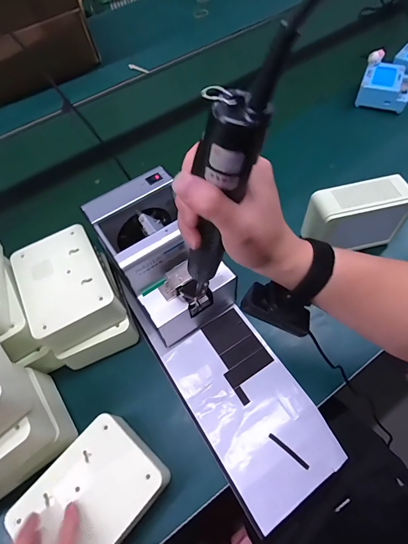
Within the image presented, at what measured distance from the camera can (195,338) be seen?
18.54 inches

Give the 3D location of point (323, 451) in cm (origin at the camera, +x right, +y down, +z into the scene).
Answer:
(14.6, 22.1, 39.8)

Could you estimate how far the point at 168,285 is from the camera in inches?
16.48

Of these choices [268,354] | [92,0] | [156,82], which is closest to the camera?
[268,354]

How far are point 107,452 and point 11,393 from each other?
0.401 ft

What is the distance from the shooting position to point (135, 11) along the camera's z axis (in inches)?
43.86

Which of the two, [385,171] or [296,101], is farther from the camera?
[296,101]

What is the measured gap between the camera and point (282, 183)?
3.109 ft

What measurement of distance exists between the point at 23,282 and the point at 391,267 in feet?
1.36

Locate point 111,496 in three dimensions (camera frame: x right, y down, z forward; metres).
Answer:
(-0.095, 0.232, 0.335)

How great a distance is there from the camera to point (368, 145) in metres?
0.74

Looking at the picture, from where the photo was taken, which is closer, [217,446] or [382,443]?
[217,446]

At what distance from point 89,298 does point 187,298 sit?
0.391 ft

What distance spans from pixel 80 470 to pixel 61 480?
0.02 metres

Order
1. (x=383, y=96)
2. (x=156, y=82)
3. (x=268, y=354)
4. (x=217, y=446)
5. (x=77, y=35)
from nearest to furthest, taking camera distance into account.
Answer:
(x=217, y=446) < (x=268, y=354) < (x=383, y=96) < (x=77, y=35) < (x=156, y=82)

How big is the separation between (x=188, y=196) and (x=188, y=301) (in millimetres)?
216

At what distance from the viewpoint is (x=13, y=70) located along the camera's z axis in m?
0.78

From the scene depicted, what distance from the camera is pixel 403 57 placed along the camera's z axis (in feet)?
2.35

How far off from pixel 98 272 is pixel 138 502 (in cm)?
25.5

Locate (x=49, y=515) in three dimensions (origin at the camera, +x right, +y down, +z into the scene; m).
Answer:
(-0.159, 0.250, 0.332)

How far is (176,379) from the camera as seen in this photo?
0.44 m

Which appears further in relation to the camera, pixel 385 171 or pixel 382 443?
pixel 385 171

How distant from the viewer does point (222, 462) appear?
38.7 centimetres
